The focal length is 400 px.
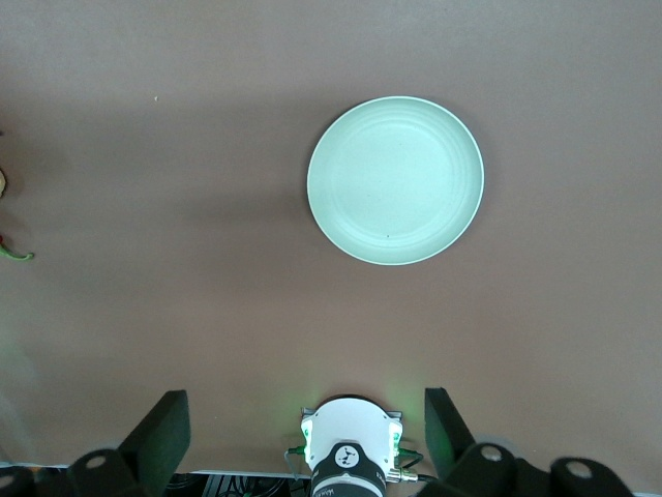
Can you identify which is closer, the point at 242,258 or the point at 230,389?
the point at 242,258

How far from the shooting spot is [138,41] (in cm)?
48.1

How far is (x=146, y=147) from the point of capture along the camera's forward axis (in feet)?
1.777

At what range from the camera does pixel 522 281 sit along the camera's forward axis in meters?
0.585

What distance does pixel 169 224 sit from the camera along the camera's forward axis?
59.3 cm

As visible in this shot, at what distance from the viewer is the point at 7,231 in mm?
622

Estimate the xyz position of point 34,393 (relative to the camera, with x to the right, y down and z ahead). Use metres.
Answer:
(-0.597, 0.287, 0.792)

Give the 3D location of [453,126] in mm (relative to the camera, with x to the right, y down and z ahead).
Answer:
(147, -150, 487)

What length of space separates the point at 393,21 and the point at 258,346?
1.720 feet

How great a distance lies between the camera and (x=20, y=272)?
0.658m

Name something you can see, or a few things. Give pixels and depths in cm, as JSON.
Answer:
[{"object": "green plate", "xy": [395, 179], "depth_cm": 53.0}]

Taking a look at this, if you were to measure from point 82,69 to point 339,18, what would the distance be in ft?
1.085

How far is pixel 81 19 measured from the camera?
18.70 inches

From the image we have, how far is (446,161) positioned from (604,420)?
0.564 meters

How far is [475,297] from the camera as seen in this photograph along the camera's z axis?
605 mm

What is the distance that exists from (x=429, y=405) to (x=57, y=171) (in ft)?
2.064

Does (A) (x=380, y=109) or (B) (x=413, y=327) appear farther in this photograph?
(B) (x=413, y=327)

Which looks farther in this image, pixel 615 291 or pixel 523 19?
pixel 615 291
